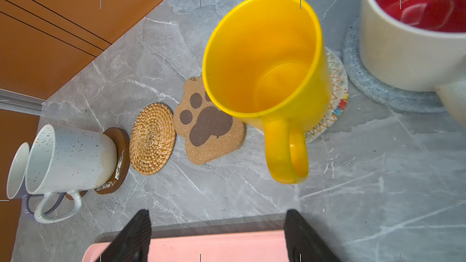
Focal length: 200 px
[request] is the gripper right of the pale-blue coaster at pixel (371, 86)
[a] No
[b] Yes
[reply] a
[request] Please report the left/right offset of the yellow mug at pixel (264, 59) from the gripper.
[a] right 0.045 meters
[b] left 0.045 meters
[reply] a
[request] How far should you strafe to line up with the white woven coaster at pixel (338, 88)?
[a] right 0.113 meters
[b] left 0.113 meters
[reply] a
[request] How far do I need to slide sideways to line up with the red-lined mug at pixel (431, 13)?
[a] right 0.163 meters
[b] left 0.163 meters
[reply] a
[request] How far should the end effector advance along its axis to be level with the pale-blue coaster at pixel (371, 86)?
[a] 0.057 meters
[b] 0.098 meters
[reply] b
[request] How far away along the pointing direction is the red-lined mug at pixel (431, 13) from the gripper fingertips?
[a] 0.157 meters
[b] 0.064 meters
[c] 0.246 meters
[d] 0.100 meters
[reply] d
